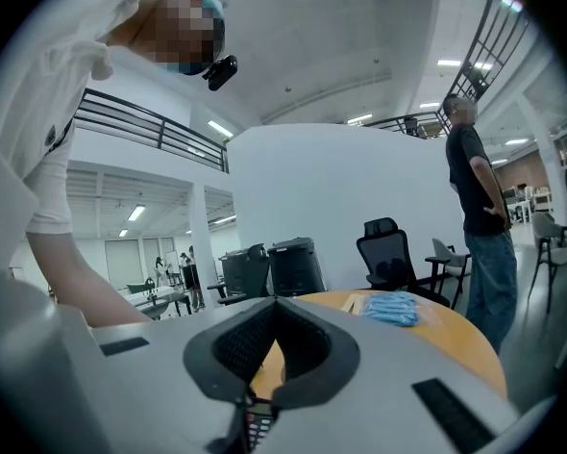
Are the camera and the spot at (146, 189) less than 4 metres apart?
yes
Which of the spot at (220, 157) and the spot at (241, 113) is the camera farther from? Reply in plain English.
Of the spot at (220, 157) and the spot at (241, 113), the more remote from the camera is the spot at (241, 113).
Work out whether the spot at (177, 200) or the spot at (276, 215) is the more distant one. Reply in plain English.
Between the spot at (177, 200) and the spot at (276, 215), the more distant from the lens is the spot at (177, 200).
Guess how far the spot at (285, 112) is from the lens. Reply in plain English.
By my estimate, the spot at (285, 112) is 4.70 metres from the camera.
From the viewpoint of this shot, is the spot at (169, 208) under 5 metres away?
yes
